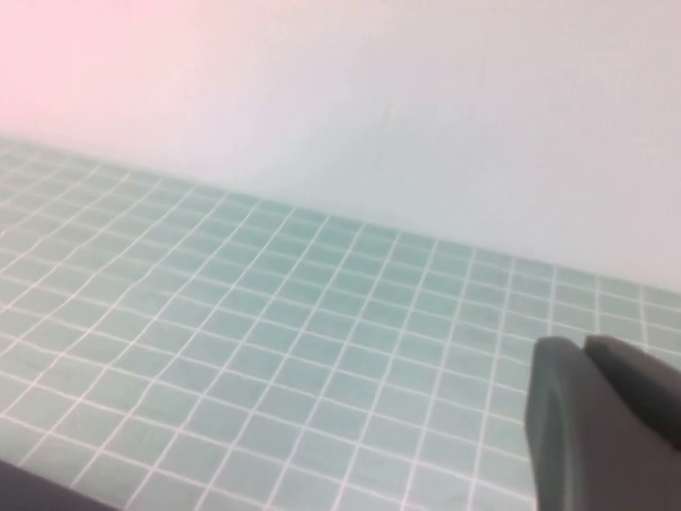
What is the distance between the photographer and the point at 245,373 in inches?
24.36

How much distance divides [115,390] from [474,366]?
343mm

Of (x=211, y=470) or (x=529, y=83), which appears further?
(x=529, y=83)

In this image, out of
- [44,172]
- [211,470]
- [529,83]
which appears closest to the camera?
[211,470]

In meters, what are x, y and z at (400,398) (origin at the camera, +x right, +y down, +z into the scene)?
(0.058, 0.122, 0.606)

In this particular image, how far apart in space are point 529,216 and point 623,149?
0.394 ft

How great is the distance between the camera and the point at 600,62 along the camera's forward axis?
59.0 centimetres

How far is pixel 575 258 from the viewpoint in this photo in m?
0.726

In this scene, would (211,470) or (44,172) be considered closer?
(211,470)

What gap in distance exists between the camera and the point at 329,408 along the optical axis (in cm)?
59.1

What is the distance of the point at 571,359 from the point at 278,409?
1.658 feet

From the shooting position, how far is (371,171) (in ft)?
2.459

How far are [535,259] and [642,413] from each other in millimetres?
684

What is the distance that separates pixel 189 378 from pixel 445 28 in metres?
0.408

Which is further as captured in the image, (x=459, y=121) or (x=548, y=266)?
(x=548, y=266)

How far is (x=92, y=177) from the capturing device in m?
0.877

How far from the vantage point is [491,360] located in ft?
2.148

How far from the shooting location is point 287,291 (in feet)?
2.357

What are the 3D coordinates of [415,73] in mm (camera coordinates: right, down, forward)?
(77, -196, 652)

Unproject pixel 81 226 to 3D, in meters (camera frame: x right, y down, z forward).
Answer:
(-0.312, -0.052, 0.788)

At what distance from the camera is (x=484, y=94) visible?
2.106ft

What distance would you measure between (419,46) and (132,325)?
39.8 cm

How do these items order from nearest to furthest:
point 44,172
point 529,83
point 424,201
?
1. point 529,83
2. point 424,201
3. point 44,172
